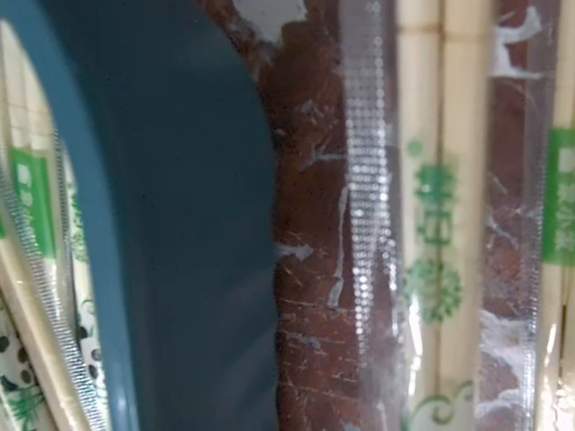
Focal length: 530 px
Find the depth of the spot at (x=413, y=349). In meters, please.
Maybe 0.07 m.
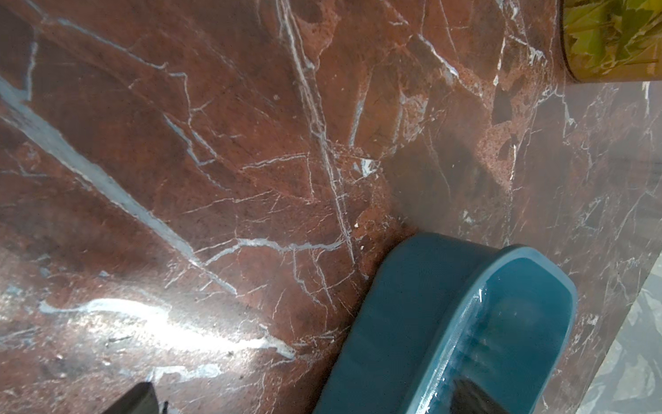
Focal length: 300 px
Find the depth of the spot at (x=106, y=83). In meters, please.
Maybe 0.10 m.
